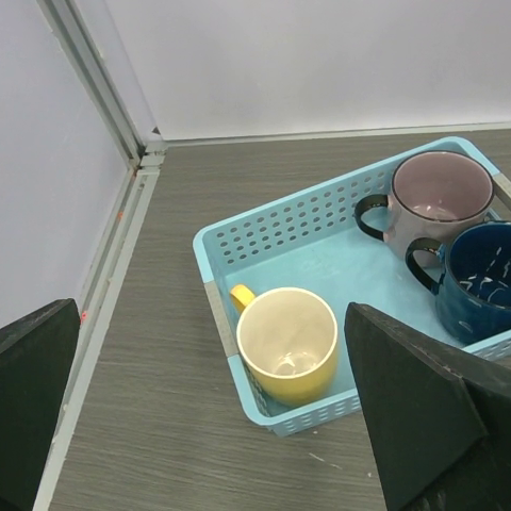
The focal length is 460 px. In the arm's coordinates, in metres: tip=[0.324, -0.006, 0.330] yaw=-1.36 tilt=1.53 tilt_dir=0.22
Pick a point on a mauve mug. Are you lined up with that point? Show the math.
Mauve mug: at (438, 193)
Where the gripper would land, going straight down: (295, 496)
Offset right in the image ≈ 0.178 m
Offset up in the image ≈ 0.257 m
Image right, in the arm's axes = (cos(yaw), sin(yaw)) = (cos(-1.36), sin(-1.36)) = (0.209, -0.978)
Image up, in the arm's axes = (-sin(yaw), cos(yaw)) = (0.978, 0.209)
Move = offset right × image right + offset up × image up = 0.178 × (0.209, -0.978) + 0.257 × (0.978, 0.209) = (0.289, -0.120) m
New position = tip + move = (0.324, -0.006) + (0.289, -0.120) = (0.613, -0.126) m
Distance to move = √(0.289² + (-0.120)²) = 0.313 m
Lined up (within 0.02 m)? 0.313 ≥ 0.02, so no
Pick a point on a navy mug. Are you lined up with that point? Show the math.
Navy mug: at (501, 277)
Where the gripper would land, going straight down: (295, 496)
Offset right in the image ≈ 0.214 m
Offset up in the image ≈ 0.167 m
Image right, in the arm's axes = (cos(yaw), sin(yaw)) = (cos(-1.36), sin(-1.36)) = (0.209, -0.978)
Image up, in the arm's axes = (-sin(yaw), cos(yaw)) = (0.978, 0.209)
Move = offset right × image right + offset up × image up = 0.214 × (0.209, -0.978) + 0.167 × (0.978, 0.209) = (0.208, -0.174) m
New position = tip + move = (0.324, -0.006) + (0.208, -0.174) = (0.532, -0.180) m
Distance to move = √(0.208² + (-0.174)²) = 0.271 m
Lined up (within 0.02 m)? 0.271 ≥ 0.02, so no
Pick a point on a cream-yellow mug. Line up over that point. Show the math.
Cream-yellow mug: at (289, 341)
Where the gripper would land, going straight down: (295, 496)
Offset right in the image ≈ 0.012 m
Offset up in the image ≈ 0.118 m
Image right, in the arm's axes = (cos(yaw), sin(yaw)) = (cos(-1.36), sin(-1.36)) = (0.209, -0.978)
Image up, in the arm's axes = (-sin(yaw), cos(yaw)) = (0.978, 0.209)
Move = offset right × image right + offset up × image up = 0.012 × (0.209, -0.978) + 0.118 × (0.978, 0.209) = (0.118, 0.013) m
New position = tip + move = (0.324, -0.006) + (0.118, 0.013) = (0.442, 0.007) m
Distance to move = √(0.118² + 0.013²) = 0.119 m
Lined up already (within 0.02 m)? 0.119 ≥ 0.02, so no
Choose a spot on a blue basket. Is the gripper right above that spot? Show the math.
Blue basket: at (299, 228)
Where the gripper would land, going straight down: (295, 496)
Offset right in the image ≈ 0.036 m
Offset up in the image ≈ 0.256 m
Image right, in the arm's axes = (cos(yaw), sin(yaw)) = (cos(-1.36), sin(-1.36)) = (0.209, -0.978)
Image up, in the arm's axes = (-sin(yaw), cos(yaw)) = (0.978, 0.209)
Move = offset right × image right + offset up × image up = 0.036 × (0.209, -0.978) + 0.256 × (0.978, 0.209) = (0.258, 0.018) m
New position = tip + move = (0.324, -0.006) + (0.258, 0.018) = (0.582, 0.012) m
Distance to move = √(0.258² + 0.018²) = 0.259 m
Lined up (within 0.02 m)? 0.259 ≥ 0.02, so no
